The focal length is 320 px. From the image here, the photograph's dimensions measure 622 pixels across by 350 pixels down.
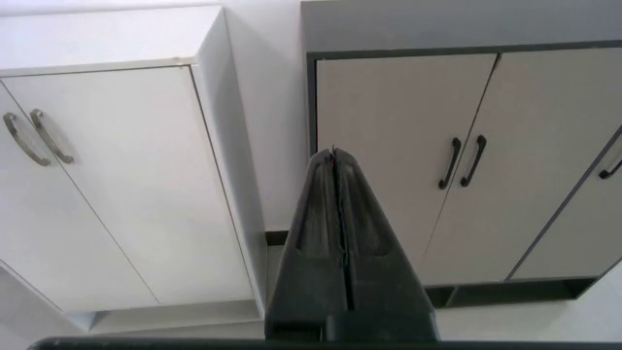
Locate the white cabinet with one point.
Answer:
(116, 166)

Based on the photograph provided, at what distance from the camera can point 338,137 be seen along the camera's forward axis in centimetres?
60.5
